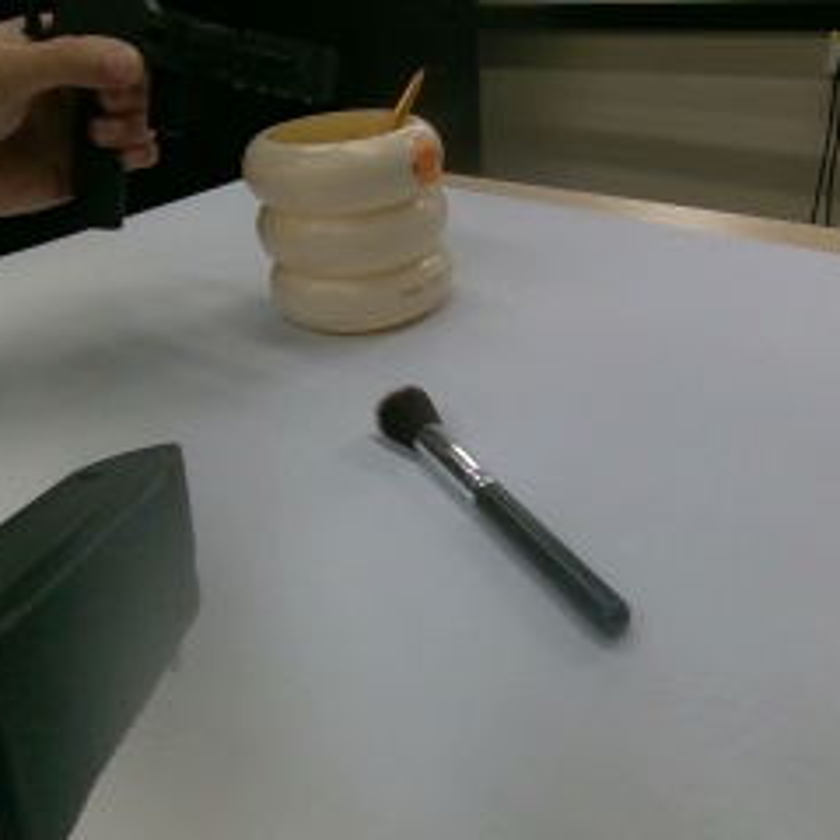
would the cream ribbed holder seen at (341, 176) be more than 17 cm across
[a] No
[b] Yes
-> a
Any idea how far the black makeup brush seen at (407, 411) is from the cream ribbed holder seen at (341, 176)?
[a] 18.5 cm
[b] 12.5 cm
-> b
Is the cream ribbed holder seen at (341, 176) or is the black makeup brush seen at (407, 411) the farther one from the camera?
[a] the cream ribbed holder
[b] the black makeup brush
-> a
